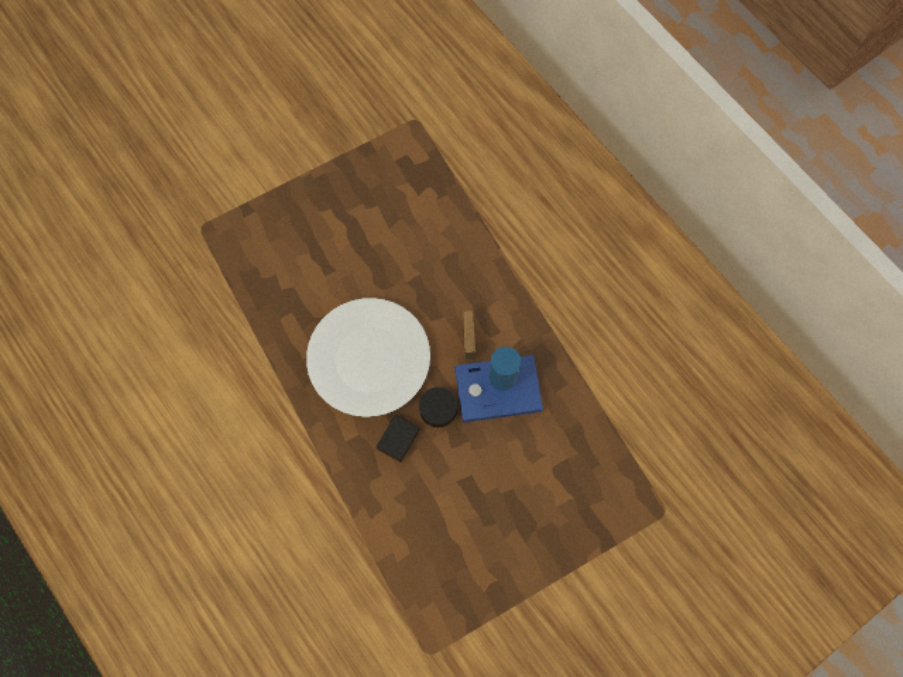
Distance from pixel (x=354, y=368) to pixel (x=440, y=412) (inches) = 4.8
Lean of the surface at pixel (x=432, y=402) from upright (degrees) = 90
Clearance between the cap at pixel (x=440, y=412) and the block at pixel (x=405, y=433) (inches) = 0.5
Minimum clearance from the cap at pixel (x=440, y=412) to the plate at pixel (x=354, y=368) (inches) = 0.3
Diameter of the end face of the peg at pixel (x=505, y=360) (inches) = 1.4
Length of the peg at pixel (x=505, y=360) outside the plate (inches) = 2.6
